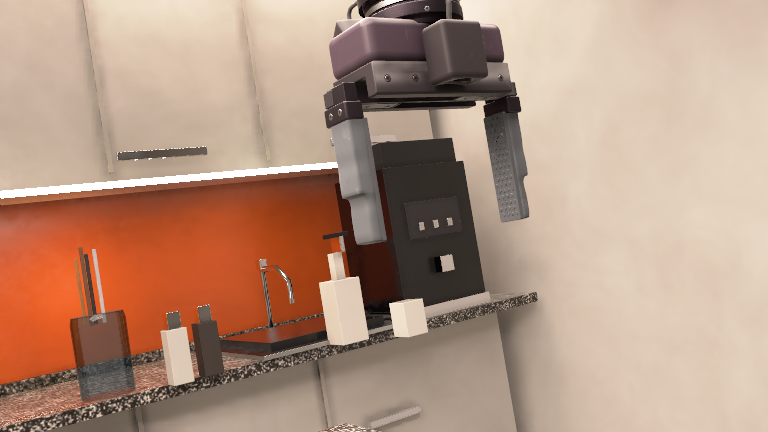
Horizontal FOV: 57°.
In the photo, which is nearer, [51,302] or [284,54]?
[51,302]

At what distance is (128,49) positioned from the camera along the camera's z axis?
2.573m

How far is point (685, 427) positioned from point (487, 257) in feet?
3.620

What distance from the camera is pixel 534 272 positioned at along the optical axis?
3.014 m

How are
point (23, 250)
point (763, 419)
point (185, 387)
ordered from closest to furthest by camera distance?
point (185, 387), point (763, 419), point (23, 250)

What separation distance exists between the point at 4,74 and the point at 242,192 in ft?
3.317

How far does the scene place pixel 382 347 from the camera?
274.6 centimetres

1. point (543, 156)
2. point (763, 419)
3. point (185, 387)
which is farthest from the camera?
point (543, 156)

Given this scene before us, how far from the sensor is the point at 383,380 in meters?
2.731

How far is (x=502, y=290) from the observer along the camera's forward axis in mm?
3190

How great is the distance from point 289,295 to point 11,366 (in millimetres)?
989

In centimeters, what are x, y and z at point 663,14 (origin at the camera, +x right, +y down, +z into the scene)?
(94.2, -67.9, 238.4)

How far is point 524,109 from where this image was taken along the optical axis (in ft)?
9.685

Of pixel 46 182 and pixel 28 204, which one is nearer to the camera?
pixel 46 182

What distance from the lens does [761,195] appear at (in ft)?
7.167

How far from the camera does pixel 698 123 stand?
232.6cm

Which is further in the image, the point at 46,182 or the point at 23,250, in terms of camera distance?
the point at 23,250

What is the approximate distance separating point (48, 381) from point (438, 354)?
1.465 m

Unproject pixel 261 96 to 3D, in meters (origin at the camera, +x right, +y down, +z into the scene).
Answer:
(-0.493, -0.481, 2.845)

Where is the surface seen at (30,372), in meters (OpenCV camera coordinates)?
(-1.248, 0.552, 2.496)

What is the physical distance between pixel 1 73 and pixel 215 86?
73.4 centimetres

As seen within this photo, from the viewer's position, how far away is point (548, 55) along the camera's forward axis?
2813mm

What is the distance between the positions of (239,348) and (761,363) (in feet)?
5.703
